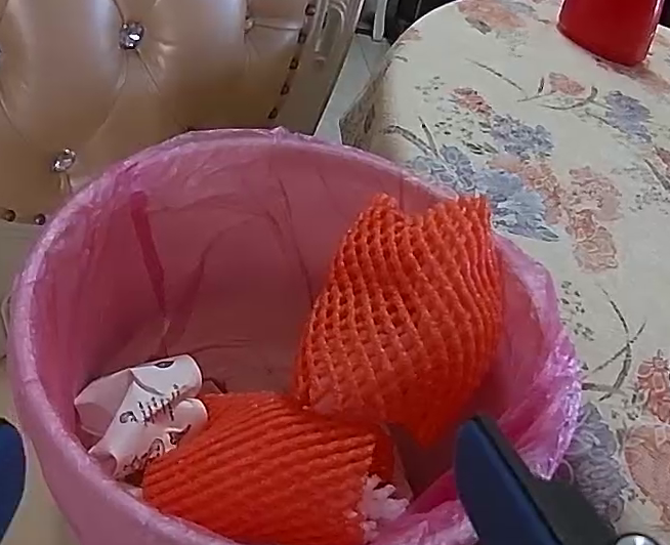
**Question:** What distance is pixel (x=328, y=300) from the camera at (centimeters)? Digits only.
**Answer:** 31.3

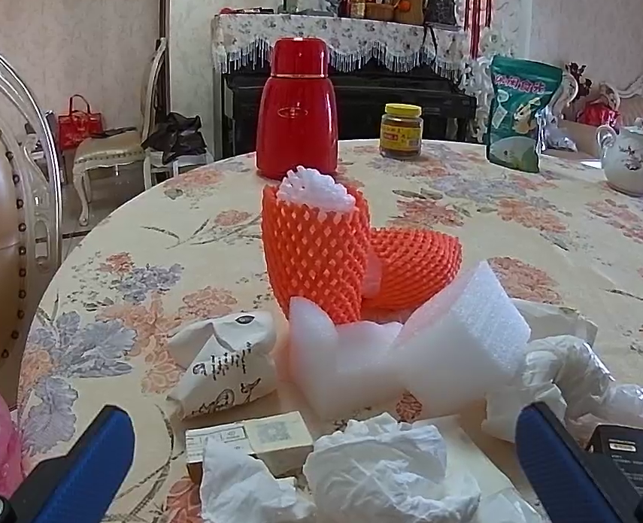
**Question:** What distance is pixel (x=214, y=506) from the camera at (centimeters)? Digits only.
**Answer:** 17.6

